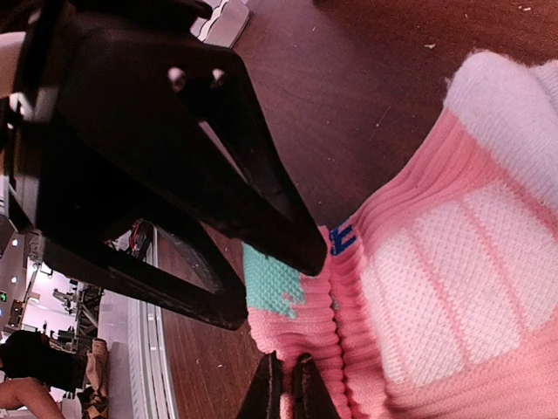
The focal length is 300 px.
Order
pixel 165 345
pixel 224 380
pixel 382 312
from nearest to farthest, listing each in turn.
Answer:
pixel 382 312
pixel 224 380
pixel 165 345

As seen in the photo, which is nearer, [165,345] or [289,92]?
[289,92]

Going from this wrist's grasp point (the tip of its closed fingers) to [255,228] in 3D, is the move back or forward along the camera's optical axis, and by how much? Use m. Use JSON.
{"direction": "back", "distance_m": 0.022}

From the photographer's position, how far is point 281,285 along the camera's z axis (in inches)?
3.50

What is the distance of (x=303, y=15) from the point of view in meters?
0.223

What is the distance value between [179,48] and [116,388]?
1.611ft

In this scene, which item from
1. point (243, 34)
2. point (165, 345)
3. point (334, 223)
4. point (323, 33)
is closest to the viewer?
point (334, 223)

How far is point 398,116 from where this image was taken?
111 mm

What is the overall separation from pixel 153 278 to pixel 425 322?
79 mm

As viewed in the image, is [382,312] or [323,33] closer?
[382,312]

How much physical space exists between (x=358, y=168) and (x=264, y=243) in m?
0.065

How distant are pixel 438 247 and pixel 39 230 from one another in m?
0.112

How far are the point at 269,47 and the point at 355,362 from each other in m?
0.269

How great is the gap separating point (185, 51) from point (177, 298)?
0.238ft

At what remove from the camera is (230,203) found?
2.53 inches

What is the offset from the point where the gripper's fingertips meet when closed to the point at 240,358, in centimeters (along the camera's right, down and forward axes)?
(-2.5, 2.6, 5.2)

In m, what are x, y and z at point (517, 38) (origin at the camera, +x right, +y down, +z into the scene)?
(0.085, -0.061, 0.071)

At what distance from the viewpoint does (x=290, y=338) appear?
0.085 metres

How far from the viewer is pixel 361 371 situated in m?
0.078

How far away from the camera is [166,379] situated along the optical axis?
0.213 m

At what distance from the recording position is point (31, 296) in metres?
2.612

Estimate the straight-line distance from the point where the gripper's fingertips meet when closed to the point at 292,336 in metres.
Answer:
0.017

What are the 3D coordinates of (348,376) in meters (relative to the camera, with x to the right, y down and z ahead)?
(0.020, 0.053, 0.080)

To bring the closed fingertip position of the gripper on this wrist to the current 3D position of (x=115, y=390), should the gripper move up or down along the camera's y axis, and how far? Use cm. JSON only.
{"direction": "down", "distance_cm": 23.5}

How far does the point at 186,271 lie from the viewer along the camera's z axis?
0.801 ft

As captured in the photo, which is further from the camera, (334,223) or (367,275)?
(334,223)

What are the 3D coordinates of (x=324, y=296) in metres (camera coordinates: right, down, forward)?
(0.013, 0.028, 0.090)
